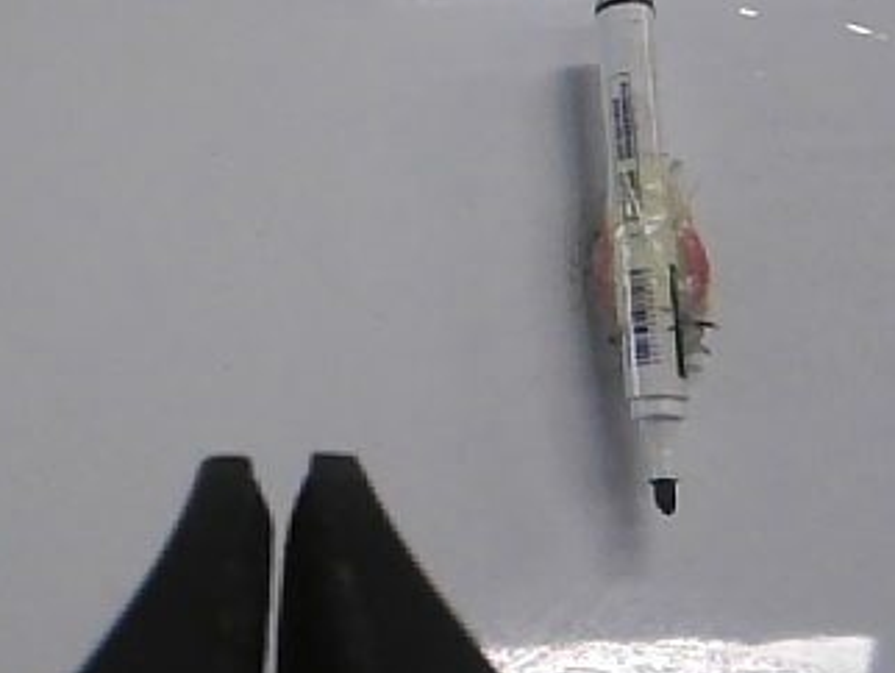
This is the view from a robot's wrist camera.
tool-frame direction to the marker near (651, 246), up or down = down
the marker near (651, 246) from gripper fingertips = 25.9 cm
